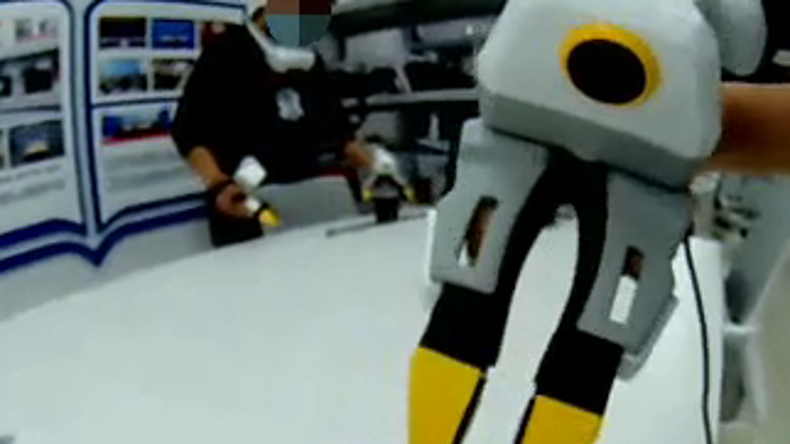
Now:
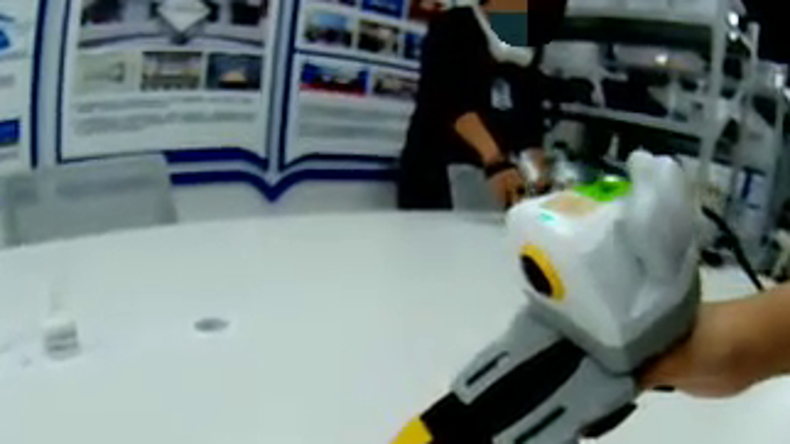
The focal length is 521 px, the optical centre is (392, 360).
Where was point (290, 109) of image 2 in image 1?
[97, 167]
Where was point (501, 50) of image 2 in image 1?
[281, 60]
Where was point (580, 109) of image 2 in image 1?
[387, 98]
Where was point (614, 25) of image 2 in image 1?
[413, 7]
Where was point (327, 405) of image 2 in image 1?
out of view
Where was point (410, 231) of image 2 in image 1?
[214, 274]
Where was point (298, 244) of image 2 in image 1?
[96, 320]
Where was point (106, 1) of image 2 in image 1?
out of view
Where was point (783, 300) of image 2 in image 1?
moved
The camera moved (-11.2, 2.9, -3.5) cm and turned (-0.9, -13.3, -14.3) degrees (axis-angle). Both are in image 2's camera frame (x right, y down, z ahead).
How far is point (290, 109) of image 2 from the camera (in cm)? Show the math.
Match in image 1: (97, 167)
Lens distortion: too large to triangulate
Depth by eye ≈ 217.5 cm
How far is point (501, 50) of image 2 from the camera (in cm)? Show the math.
Match in image 1: (281, 60)
Lens distortion: too large to triangulate
Depth by eye ≈ 134.9 cm
